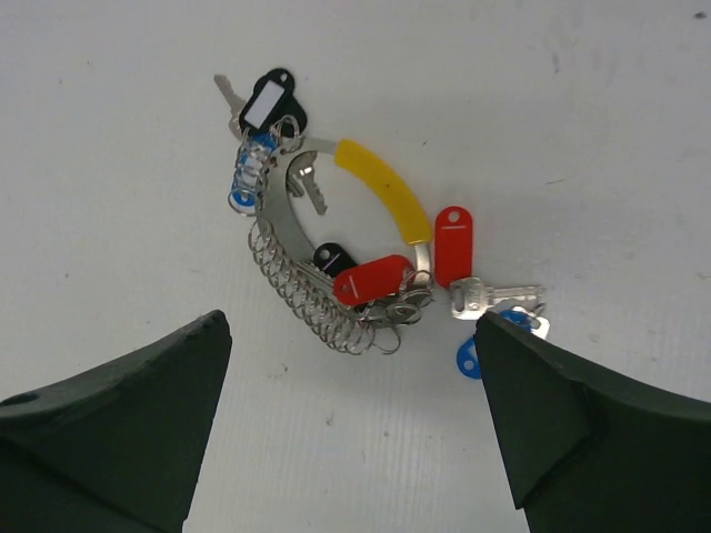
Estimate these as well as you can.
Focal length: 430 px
Prompt: Depth estimate for the spot at (x=193, y=431), please.
Response: 4.5in.

Prompt: How far from the camera would you say the spot at (x=19, y=409) is?
Response: 2.6in.

Prompt: Is distance camera to the spot at (x=180, y=88) smaller than 7in? Reply YES or NO.
Response: NO.

Prompt: I need to know which of the spot at (x=356, y=151) and the spot at (x=78, y=198) is farther from the camera.
Response: The spot at (x=78, y=198).

Prompt: How long would a straight line from the spot at (x=156, y=126) to the spot at (x=193, y=431) be?
Response: 10.0in.

Prompt: I'm wondering how far the spot at (x=19, y=409) is from the spot at (x=356, y=151).
Response: 8.9in.

